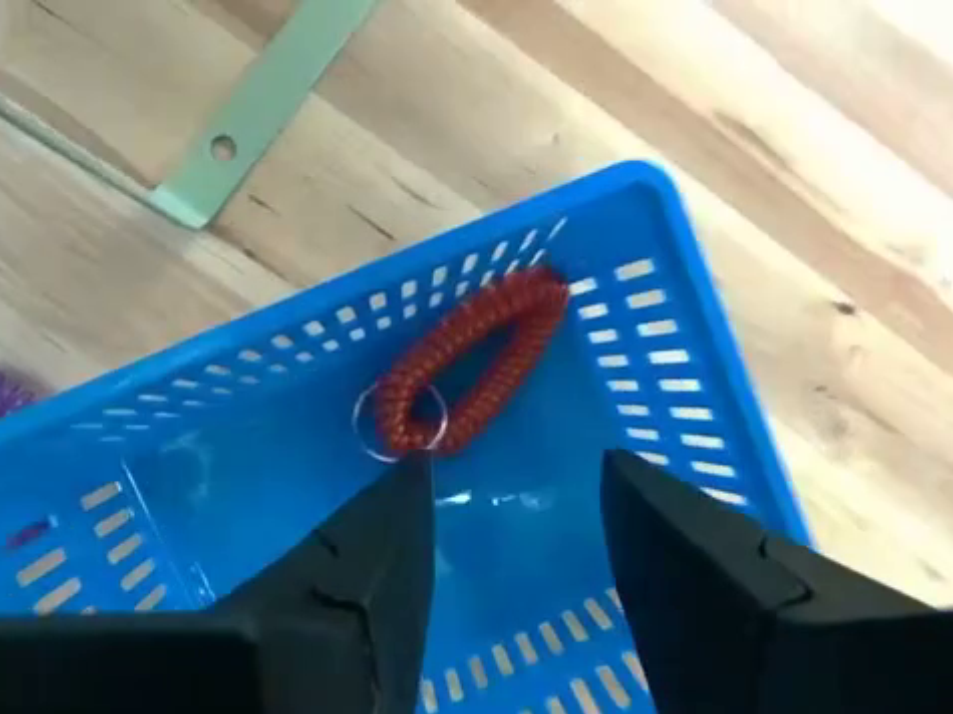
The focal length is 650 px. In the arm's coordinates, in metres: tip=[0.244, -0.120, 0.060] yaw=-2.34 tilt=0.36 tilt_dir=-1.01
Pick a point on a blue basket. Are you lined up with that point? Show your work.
Blue basket: at (677, 221)
Where the gripper would land: (487, 428)
Gap right in the image: about 0.031 m
Gap up in the image: about 0.045 m
Image right, in the arm's axes = (cos(yaw), sin(yaw)) = (cos(-2.34), sin(-2.34)) = (-0.696, -0.718)
Image up, in the arm's axes = (-sin(yaw), cos(yaw)) = (0.718, -0.696)
Move = gap right * image right + gap up * image up = 0.031 * (-0.696, -0.718) + 0.045 * (0.718, -0.696) = (0.011, -0.054) m
New position = tip + move = (0.244, -0.120) + (0.011, -0.054) = (0.255, -0.174) m
Length of the move = sqrt(0.011^2 + (-0.054)^2) = 0.055 m
Lined up (within 0.02 m)? 0.055 >= 0.02, so no
